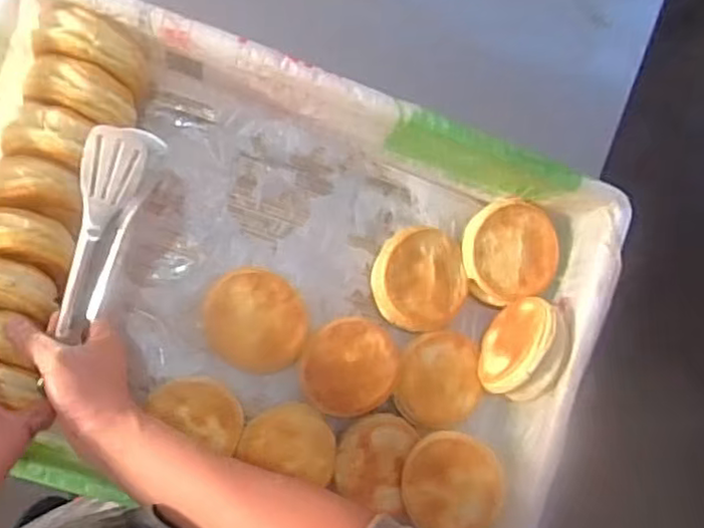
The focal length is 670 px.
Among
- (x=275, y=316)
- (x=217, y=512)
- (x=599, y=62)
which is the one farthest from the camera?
(x=599, y=62)

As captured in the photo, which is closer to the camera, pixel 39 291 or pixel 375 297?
pixel 39 291

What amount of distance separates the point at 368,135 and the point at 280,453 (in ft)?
1.115

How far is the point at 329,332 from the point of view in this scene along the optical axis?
2.144 feet

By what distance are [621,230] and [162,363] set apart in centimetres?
46.7

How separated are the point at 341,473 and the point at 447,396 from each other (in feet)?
0.443

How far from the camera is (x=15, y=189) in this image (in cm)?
57.3

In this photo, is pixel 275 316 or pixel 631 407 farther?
pixel 631 407

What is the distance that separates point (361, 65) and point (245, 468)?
0.669m

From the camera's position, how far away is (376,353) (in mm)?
660

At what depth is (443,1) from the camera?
0.988 meters

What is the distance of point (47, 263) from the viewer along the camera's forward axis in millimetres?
575

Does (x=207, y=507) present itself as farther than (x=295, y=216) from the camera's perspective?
No

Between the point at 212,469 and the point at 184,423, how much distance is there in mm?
144

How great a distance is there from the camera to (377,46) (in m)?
0.996

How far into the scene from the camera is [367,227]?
0.731 m

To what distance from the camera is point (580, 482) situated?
198.3 cm

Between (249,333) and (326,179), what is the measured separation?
0.195m

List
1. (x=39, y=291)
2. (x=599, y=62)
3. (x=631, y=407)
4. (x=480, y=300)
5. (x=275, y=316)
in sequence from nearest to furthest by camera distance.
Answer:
1. (x=39, y=291)
2. (x=275, y=316)
3. (x=480, y=300)
4. (x=599, y=62)
5. (x=631, y=407)

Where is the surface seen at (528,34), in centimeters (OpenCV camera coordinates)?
(22.5, -29.0, 92.8)

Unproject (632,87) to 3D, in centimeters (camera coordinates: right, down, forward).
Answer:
(32.2, -19.9, 83.2)

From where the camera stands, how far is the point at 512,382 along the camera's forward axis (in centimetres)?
64.1

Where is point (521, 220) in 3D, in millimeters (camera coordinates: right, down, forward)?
(173, -42, 712)
